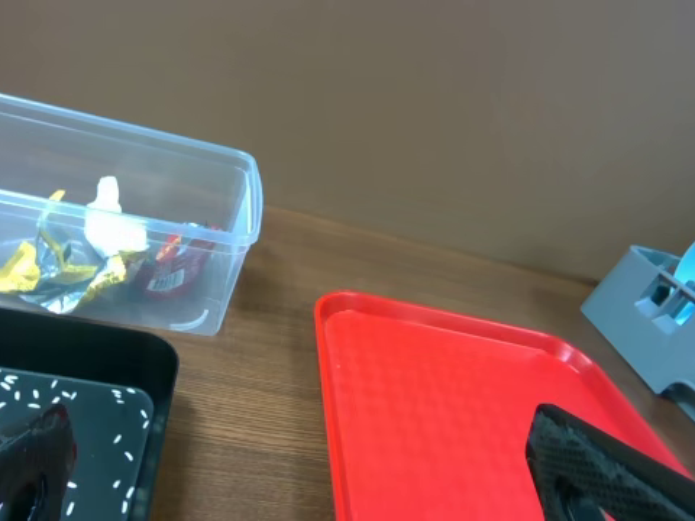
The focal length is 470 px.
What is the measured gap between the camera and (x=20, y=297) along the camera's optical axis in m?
0.312

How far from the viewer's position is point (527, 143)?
0.609 m

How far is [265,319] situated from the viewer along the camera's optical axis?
0.403m

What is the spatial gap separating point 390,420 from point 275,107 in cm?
37.3

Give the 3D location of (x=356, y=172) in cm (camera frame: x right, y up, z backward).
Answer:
(1.0, 11.1, -60.0)

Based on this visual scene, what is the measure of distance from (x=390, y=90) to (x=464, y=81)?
8.6 cm

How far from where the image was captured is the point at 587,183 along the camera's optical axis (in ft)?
2.131

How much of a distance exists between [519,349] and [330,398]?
24.8 cm

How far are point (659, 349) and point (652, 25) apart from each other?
1.177 feet

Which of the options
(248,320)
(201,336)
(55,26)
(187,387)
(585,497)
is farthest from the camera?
(55,26)

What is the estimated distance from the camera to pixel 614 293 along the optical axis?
23.79 inches

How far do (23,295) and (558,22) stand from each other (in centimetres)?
58.9

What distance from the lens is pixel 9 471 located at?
7.0cm

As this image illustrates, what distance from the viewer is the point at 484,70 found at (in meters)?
0.555

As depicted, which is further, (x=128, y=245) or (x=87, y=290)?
(x=87, y=290)

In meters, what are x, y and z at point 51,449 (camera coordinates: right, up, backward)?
(-0.055, -0.035, -0.082)

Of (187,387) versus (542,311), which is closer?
(187,387)

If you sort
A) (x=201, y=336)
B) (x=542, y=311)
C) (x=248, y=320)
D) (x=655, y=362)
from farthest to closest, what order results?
(x=542, y=311), (x=655, y=362), (x=248, y=320), (x=201, y=336)

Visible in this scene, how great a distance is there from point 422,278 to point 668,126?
0.369m

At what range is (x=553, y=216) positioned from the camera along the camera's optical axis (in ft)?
2.199

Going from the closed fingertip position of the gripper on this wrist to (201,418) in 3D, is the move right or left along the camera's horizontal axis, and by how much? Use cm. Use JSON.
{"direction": "left", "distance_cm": 8.4}

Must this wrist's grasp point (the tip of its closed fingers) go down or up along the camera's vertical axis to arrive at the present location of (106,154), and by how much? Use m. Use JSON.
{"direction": "up", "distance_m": 0.133}

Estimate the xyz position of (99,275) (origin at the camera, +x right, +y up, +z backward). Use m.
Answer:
(-0.169, -0.010, -0.305)

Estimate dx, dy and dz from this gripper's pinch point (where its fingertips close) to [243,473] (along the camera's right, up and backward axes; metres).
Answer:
(-0.052, -0.092, -0.177)

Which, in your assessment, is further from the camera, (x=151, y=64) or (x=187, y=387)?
(x=151, y=64)

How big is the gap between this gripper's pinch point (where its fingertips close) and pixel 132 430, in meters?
0.218

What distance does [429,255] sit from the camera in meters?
0.635
